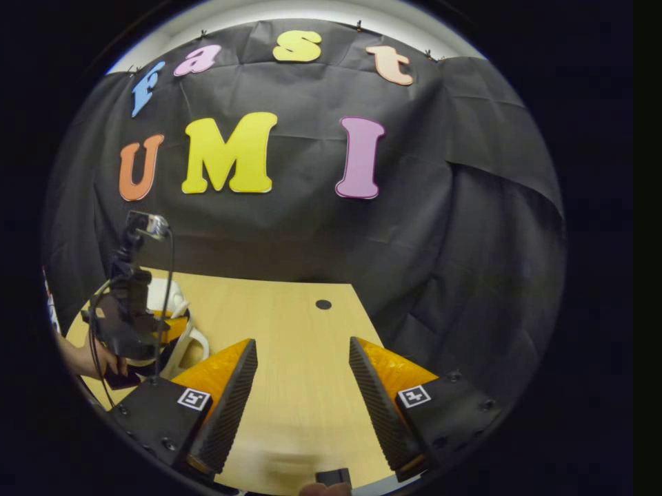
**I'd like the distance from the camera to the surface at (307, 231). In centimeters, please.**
85.6 cm

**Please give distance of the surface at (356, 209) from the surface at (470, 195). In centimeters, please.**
55.5 cm

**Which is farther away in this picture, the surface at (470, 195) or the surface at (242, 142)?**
the surface at (470, 195)

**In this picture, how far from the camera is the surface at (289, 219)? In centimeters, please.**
82.2 cm

